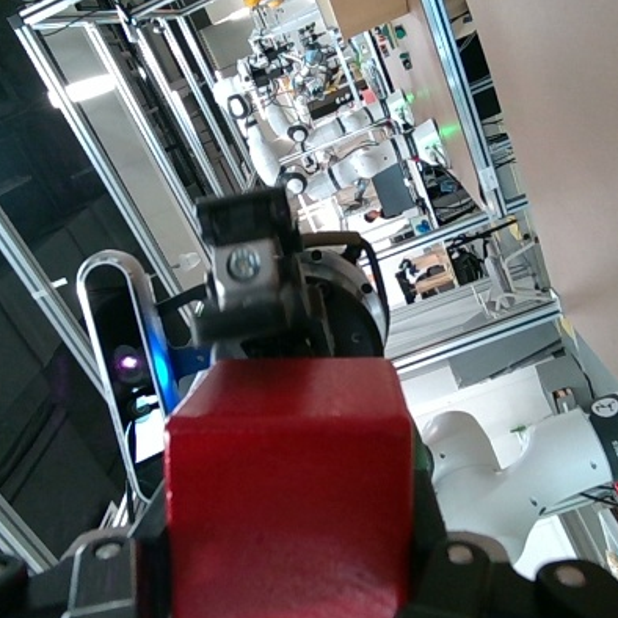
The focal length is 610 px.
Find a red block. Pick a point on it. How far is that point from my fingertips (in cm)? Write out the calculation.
Where the fingertips would meet: pixel (304, 497), depth ~ 16.4 cm
Red block: pixel (289, 454), depth ~ 12.0 cm
Ahead = object depth - fingertip depth = 12.0 - 16.4 = -4.4 cm
Right of the fingertips ~ 0.0 cm
Down from the fingertips ~ -2.5 cm
Total distance = sqrt(ahead**2 + right**2 + down**2) = sqrt((-4.4)**2 + 0.0**2 + (-2.5)**2) = 5.1 cm
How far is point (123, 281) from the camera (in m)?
0.279
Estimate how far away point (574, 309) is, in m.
1.397
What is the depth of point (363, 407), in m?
0.127
